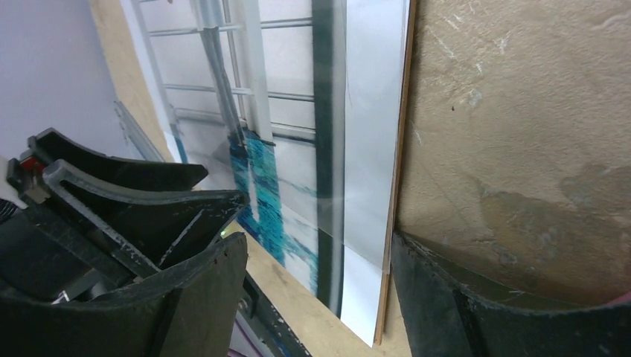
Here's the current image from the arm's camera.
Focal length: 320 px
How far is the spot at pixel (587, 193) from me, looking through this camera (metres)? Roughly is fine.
0.09 m from the camera.
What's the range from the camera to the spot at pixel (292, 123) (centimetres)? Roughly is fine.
Roughly 17 cm from the viewpoint.
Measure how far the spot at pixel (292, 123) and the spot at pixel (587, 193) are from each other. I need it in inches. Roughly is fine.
Roughly 5 in.
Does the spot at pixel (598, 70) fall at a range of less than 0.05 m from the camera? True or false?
False
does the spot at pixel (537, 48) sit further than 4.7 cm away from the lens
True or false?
True
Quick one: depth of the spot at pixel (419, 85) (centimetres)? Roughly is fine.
Its depth is about 11 cm.
